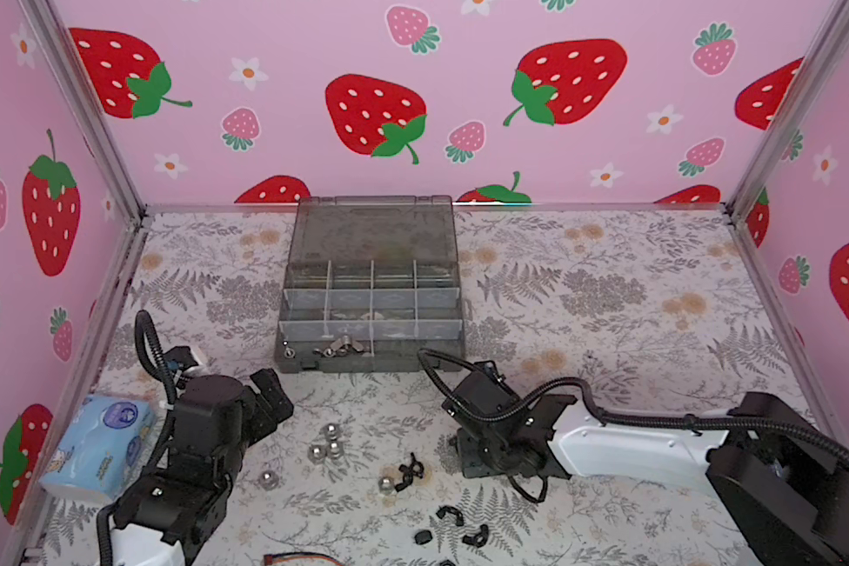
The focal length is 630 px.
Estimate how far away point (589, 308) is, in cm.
109.1
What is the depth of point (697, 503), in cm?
87.5
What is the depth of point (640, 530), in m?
0.85
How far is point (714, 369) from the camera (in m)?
1.01
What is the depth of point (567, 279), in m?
1.12
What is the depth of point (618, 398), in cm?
97.9
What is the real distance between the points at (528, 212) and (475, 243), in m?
0.14
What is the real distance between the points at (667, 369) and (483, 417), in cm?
45.7
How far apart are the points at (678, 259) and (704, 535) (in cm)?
49.4
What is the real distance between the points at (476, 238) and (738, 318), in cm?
47.0
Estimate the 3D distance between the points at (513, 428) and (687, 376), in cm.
43.6
